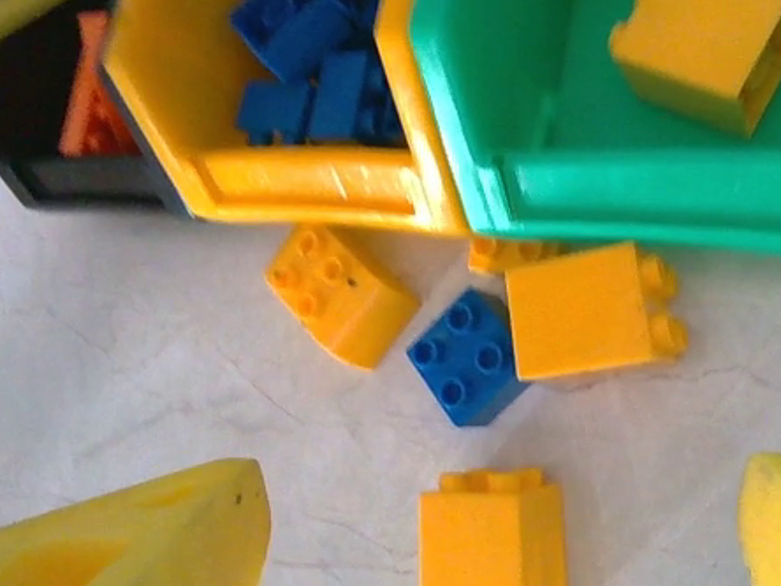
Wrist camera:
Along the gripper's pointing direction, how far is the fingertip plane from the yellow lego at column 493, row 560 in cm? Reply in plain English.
In the pointing direction, the distance still to close between the jaws and the yellow lego at column 493, row 560 is 5.8 cm.

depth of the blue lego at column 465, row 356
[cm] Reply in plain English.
In this image, the depth of the blue lego at column 465, row 356 is roughly 21.3 cm.

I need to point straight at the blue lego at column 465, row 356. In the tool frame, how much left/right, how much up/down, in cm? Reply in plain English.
To line the gripper up with the blue lego at column 465, row 356 in its own frame, it should move 1.0 cm to the left and 5.6 cm down.

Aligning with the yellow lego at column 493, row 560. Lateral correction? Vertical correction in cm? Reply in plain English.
The alignment correction needed for the yellow lego at column 493, row 560 in the gripper frame is 0.1 cm to the left and 8.8 cm down.

